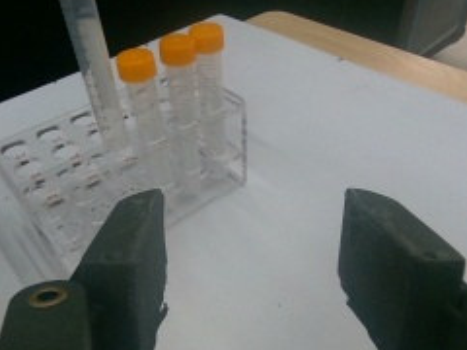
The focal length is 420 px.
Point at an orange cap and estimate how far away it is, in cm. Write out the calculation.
Position in the image: (137, 59)
Edges: (120, 68), (154, 61)
Size in pixels = √((154 − 120)² + (68 − 61)²) = 35 px
True size ≈ 1.9 cm
Distance = focal length × true size / size in pixels = 420 × 1.9 / 35 = 22.8 cm
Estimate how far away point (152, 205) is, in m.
0.096
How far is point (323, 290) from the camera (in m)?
0.262
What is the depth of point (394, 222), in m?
0.085
